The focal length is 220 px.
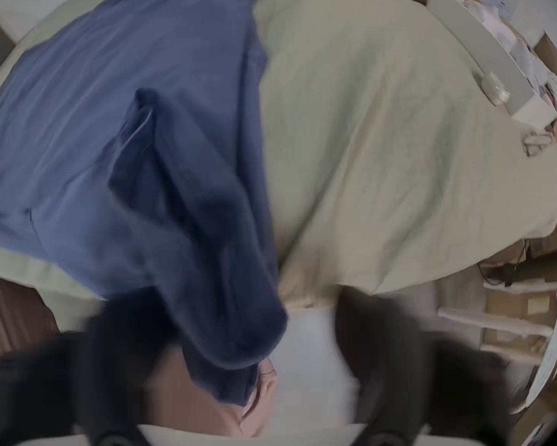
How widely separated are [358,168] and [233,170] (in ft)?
0.250

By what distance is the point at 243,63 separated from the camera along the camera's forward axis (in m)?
0.124

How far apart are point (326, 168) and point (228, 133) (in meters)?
0.063

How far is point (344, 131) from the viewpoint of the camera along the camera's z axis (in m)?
0.124

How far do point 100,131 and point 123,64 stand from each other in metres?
0.067

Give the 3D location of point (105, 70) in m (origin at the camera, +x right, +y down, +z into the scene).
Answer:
(-0.151, -0.133, 0.115)

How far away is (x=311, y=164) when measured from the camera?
12.3 centimetres

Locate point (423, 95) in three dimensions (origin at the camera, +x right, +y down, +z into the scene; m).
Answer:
(0.126, -0.099, 0.134)

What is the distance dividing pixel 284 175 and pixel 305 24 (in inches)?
5.92

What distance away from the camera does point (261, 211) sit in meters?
0.120

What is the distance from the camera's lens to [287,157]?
12.3 centimetres

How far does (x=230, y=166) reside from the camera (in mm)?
118

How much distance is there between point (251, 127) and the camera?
0.121 m

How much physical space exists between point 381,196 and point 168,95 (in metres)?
0.160

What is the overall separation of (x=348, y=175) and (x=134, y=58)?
19.5cm

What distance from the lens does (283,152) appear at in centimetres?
12.3

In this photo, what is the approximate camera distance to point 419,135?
0.435ft

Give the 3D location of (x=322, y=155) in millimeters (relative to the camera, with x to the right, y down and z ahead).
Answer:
(27, -40, 123)
